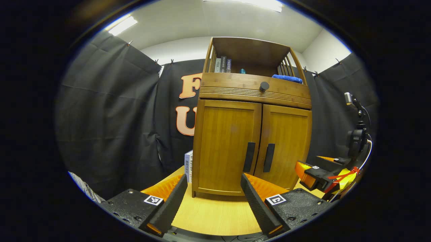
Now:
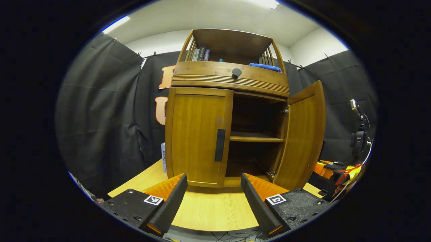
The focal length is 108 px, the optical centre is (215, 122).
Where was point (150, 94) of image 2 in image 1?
[170, 103]
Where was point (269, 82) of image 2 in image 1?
[293, 94]
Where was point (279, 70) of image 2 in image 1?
[301, 81]
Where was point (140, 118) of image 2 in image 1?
[160, 127]
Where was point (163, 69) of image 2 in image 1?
[183, 78]
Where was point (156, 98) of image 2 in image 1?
[177, 108]
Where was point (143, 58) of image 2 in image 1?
[161, 66]
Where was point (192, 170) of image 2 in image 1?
[218, 180]
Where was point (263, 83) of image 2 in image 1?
[288, 96]
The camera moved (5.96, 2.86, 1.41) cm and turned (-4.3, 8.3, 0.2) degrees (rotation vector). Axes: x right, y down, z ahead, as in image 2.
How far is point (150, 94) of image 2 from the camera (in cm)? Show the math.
Same point in image 1: (170, 103)
Lens distortion: too large to triangulate
Depth by eye ≈ 100.5 cm
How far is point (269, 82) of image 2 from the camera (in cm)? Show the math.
Same point in image 1: (293, 94)
Lens distortion: too large to triangulate
Depth by eye ≈ 42.5 cm
